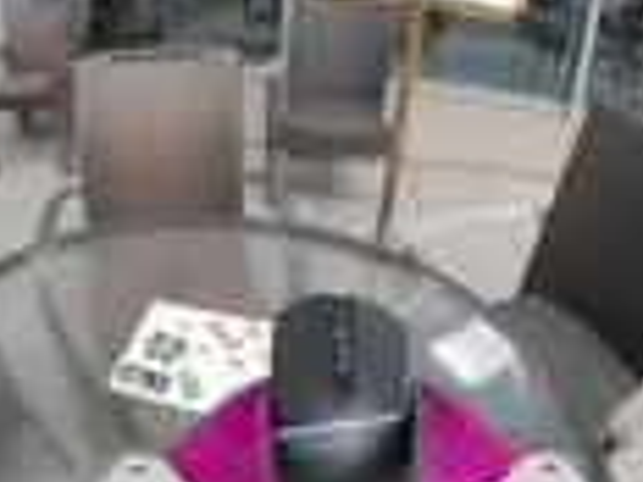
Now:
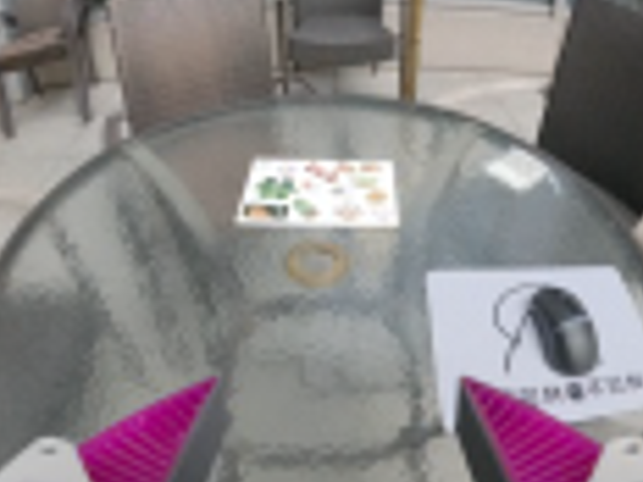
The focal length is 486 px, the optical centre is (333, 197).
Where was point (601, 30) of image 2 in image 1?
[611, 153]
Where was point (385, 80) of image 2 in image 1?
[378, 178]
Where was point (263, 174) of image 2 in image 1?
[156, 326]
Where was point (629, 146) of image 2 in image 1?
[629, 289]
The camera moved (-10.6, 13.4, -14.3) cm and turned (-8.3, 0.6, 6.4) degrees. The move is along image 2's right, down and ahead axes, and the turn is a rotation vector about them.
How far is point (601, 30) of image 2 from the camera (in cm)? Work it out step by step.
In image 1: (611, 153)
Lens distortion: too large to triangulate
Depth by eye ≈ 113.7 cm
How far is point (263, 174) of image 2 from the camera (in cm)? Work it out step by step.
In image 1: (156, 326)
Lens distortion: too large to triangulate
Depth by eye ≈ 72.9 cm
